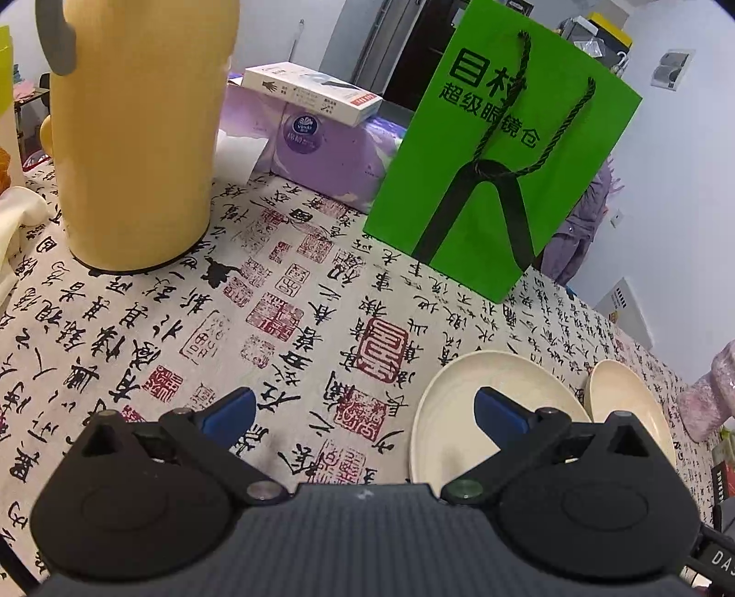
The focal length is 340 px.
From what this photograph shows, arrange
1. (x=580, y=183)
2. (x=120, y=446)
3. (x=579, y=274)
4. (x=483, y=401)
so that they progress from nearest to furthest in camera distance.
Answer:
1. (x=120, y=446)
2. (x=483, y=401)
3. (x=580, y=183)
4. (x=579, y=274)

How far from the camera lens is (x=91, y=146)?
143 mm

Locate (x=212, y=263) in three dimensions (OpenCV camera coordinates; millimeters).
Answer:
(-126, -35, 263)

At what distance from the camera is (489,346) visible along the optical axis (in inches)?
12.49

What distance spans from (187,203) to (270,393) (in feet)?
0.513

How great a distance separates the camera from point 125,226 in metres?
0.196

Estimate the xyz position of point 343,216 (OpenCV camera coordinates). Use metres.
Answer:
(-0.025, -0.100, 0.374)

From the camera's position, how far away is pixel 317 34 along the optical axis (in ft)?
6.221

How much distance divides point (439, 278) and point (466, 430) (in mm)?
172

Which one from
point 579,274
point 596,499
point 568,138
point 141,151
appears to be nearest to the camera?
point 596,499

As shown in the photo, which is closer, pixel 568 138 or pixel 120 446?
pixel 120 446

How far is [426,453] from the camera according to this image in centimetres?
22.2

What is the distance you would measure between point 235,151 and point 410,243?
0.213 m

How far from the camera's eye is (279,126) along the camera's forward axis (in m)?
0.333

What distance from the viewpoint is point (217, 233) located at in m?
0.285

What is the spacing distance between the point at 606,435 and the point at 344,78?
10.930 ft

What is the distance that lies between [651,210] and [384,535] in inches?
71.04

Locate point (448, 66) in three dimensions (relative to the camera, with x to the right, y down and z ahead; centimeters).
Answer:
(7.2, -20.9, 24.1)

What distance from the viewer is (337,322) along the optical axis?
27.2cm

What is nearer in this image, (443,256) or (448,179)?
(448,179)

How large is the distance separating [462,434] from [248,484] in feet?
0.707

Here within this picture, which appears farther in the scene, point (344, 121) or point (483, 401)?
point (344, 121)

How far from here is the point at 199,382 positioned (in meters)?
0.197
